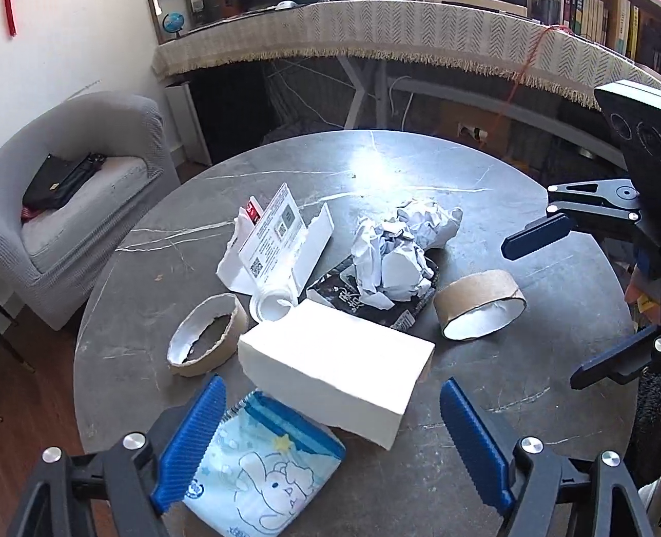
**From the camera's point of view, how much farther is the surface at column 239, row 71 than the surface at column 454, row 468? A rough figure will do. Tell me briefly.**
Looks like 119 cm.

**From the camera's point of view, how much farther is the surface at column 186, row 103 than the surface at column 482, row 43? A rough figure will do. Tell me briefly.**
Looks like 66 cm.

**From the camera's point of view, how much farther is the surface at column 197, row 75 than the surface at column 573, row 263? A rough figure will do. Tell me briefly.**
Looks like 94 cm.

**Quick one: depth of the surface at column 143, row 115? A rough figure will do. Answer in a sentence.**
It's roughly 75 cm from the lens.

